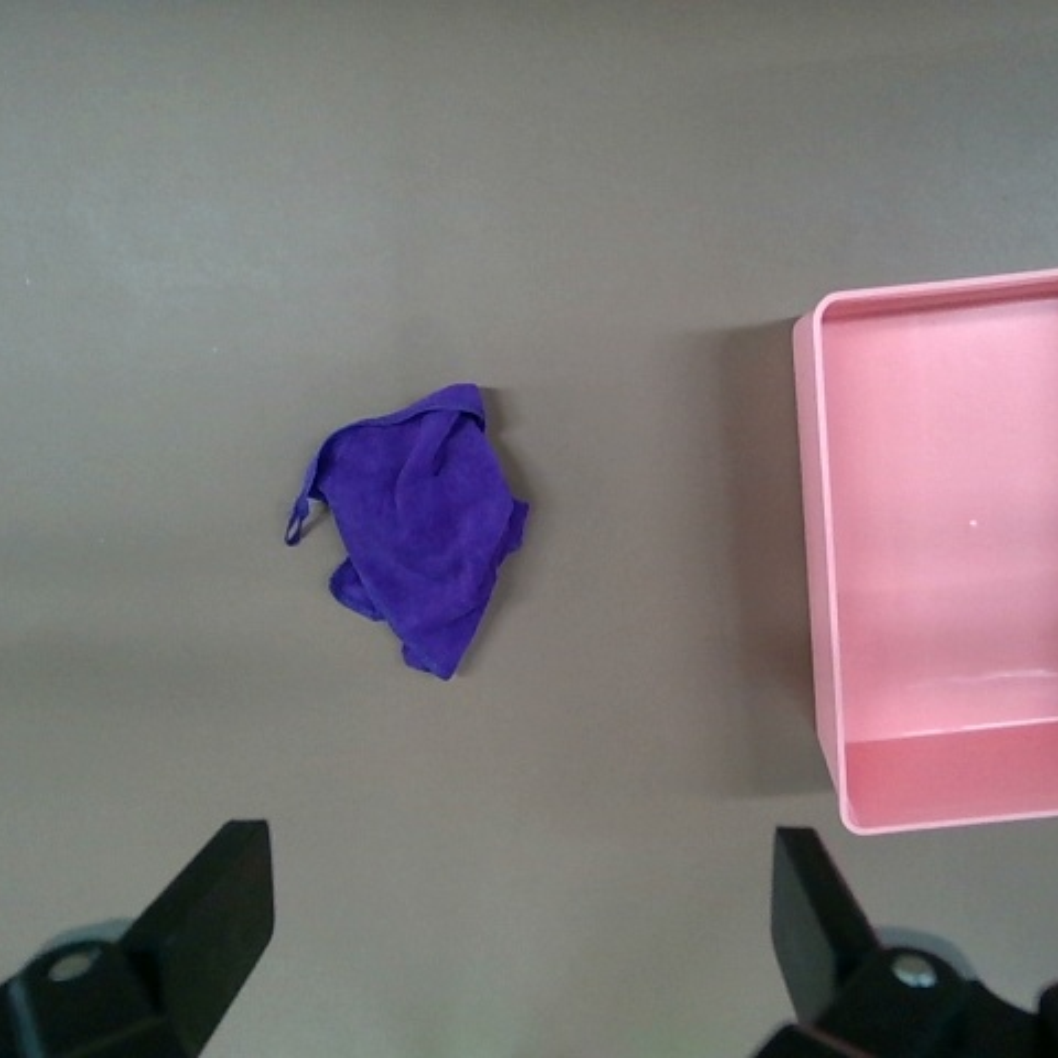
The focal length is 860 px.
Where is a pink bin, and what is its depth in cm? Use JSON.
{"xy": [1034, 441], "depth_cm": 56.1}
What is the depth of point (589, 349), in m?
0.563
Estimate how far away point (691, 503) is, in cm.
58.2
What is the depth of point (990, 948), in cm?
64.9
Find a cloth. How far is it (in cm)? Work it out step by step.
Position in the image: (428, 516)
Edge pixels: (313, 459), (505, 557)
Span in the image = sqrt((505 - 313)**2 + (557 - 459)**2) = 216 px
True span ~ 14.4 cm
Depth = focal length * true span / span in the image = 860 * 14.4 / 216 = 57.3 cm
